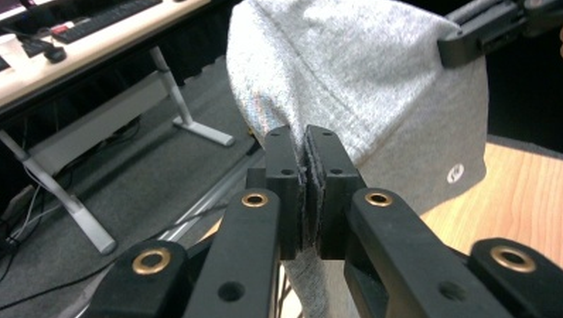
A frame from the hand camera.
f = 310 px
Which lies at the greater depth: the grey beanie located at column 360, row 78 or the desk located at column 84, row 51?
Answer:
The desk.
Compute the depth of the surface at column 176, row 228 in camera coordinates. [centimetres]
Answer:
132.8 centimetres.
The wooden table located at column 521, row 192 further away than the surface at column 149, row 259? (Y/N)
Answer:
Y.
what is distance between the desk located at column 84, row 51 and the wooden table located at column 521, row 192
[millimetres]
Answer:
1190 millimetres.
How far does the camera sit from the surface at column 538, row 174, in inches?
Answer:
17.9 inches.
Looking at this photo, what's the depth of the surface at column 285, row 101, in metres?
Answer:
0.131 metres.
